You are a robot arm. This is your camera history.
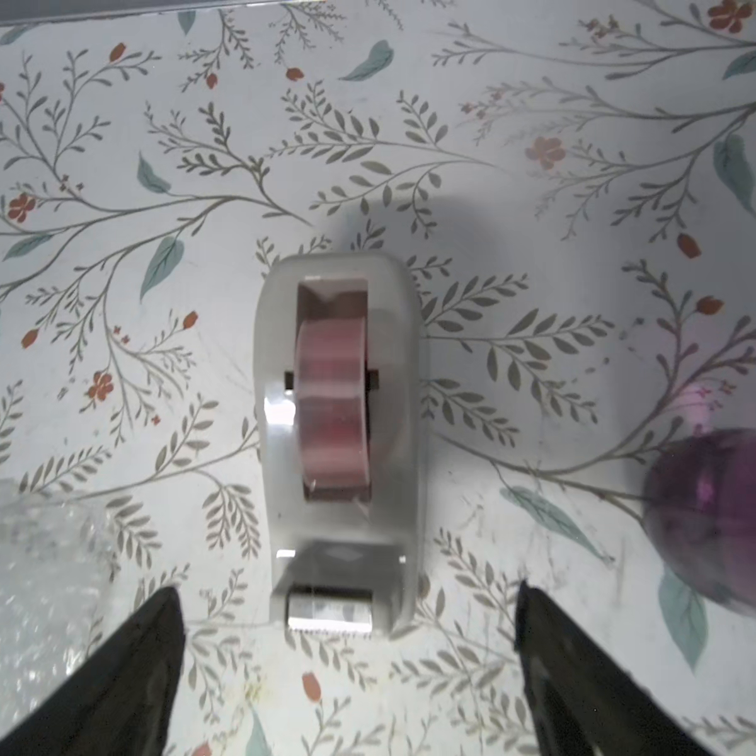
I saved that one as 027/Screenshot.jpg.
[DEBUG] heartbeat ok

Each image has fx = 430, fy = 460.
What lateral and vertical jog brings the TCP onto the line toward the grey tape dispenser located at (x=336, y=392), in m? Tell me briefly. Slide 0.006 m left and 0.029 m up.
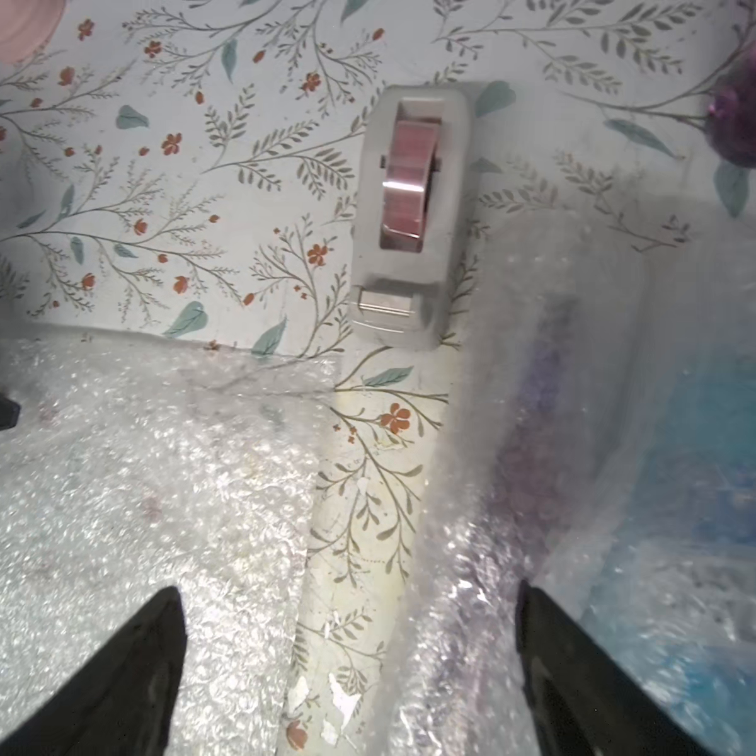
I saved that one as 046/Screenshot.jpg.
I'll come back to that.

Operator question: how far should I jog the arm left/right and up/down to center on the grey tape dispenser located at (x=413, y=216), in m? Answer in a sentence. Move 0.026 m right and 0.059 m up to align with the grey tape dispenser located at (x=413, y=216).
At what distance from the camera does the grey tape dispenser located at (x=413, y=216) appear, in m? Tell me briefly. 0.200 m or so.
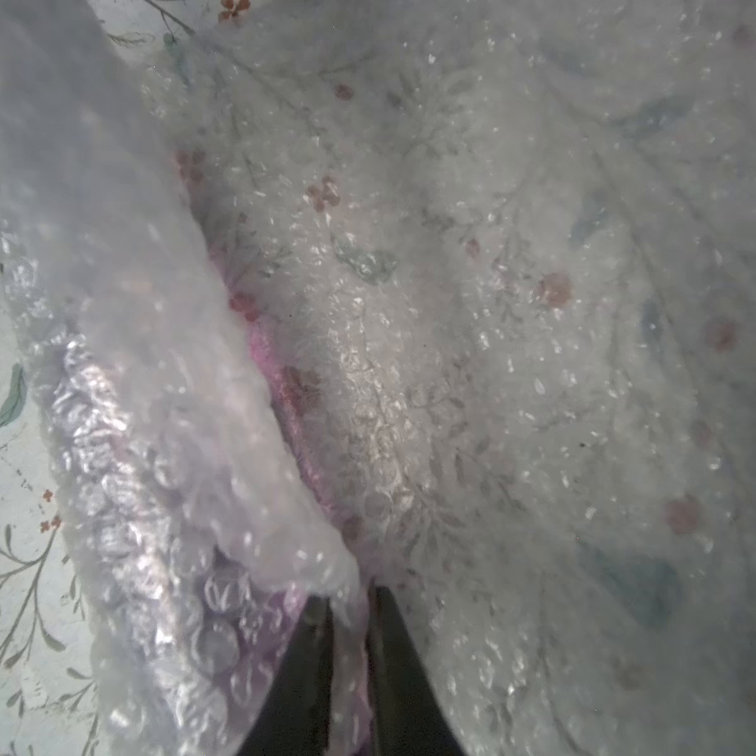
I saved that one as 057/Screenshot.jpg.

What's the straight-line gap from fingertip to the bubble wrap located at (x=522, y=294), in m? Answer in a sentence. The fingertips are 0.107 m from the bubble wrap located at (x=522, y=294).
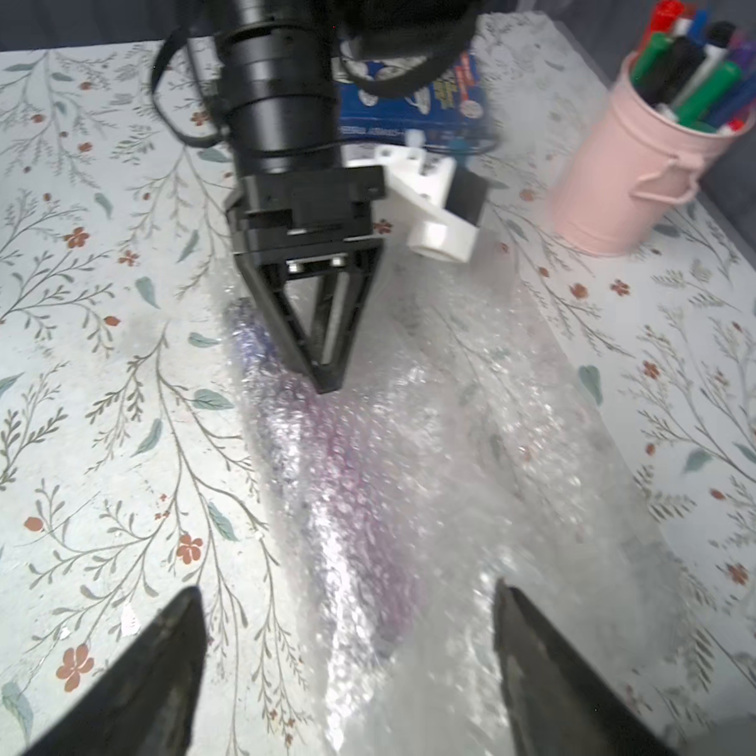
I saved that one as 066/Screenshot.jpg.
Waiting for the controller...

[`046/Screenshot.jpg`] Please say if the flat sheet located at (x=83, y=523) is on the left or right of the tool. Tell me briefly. Left!
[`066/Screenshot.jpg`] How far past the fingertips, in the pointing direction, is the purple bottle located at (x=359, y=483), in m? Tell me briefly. 0.156 m along the approach axis.
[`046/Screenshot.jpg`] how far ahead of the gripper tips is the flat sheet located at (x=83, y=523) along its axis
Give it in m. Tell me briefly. Looks like 0.142 m.
